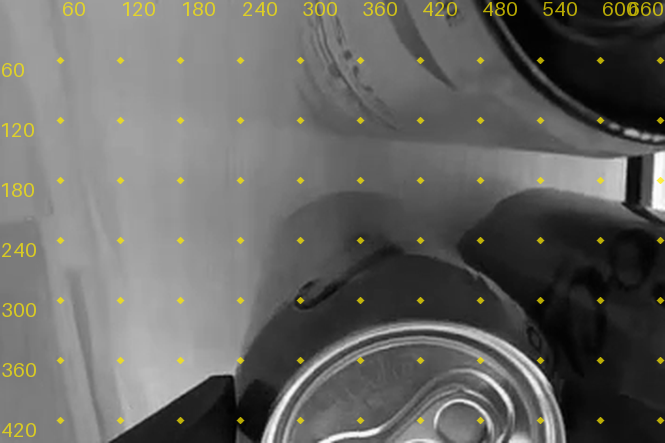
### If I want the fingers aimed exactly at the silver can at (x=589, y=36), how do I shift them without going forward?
1.2 centimetres right, 5.9 centimetres up.

